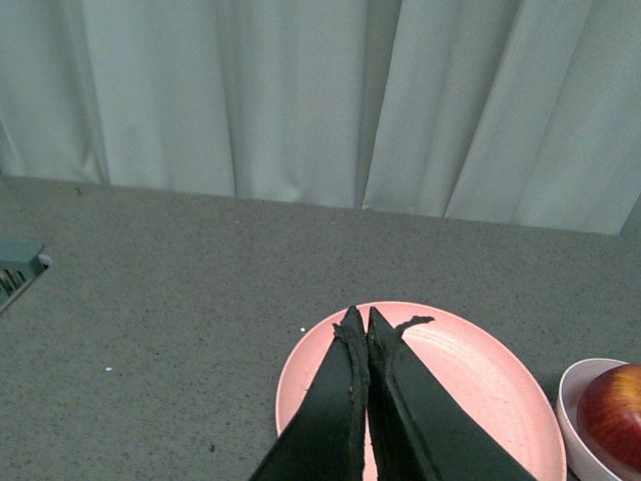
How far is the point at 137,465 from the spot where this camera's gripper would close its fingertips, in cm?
29.6

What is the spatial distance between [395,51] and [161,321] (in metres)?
0.405

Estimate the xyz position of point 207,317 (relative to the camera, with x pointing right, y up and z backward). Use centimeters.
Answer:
(-12.1, -7.6, -43.1)

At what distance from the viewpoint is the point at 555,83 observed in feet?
1.562

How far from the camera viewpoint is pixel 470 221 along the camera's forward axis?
61.4 cm

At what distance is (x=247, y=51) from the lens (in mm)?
514

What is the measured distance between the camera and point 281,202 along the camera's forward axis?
627 mm

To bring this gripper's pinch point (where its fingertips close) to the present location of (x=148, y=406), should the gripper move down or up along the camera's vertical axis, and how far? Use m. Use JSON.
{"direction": "down", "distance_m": 0.120}

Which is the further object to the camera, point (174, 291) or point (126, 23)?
point (126, 23)

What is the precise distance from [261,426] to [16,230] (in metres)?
0.456

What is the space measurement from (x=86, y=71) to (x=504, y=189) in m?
0.618

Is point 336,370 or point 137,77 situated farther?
point 137,77

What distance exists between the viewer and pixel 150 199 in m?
0.616

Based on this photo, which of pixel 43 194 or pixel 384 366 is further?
pixel 43 194

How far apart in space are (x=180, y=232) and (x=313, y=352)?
11.13 inches

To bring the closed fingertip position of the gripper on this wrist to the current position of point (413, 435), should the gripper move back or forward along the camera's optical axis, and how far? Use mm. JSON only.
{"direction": "back", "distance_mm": 38}

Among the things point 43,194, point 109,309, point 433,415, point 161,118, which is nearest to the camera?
point 433,415

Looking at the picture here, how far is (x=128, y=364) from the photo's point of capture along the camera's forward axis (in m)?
0.378

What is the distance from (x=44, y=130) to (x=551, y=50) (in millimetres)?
706

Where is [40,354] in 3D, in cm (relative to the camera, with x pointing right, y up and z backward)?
(-27.1, -10.4, -38.5)

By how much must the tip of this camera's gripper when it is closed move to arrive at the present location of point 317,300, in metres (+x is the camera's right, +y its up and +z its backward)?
(-0.012, -0.043, -0.356)

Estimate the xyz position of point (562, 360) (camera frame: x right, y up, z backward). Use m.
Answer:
(0.252, -0.118, -0.411)

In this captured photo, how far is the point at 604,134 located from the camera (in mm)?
518

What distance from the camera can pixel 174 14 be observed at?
488 millimetres

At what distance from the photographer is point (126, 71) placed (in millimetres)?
538

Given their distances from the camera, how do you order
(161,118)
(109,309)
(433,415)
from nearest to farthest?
(433,415) → (109,309) → (161,118)

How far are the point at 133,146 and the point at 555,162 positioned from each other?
2.021 ft
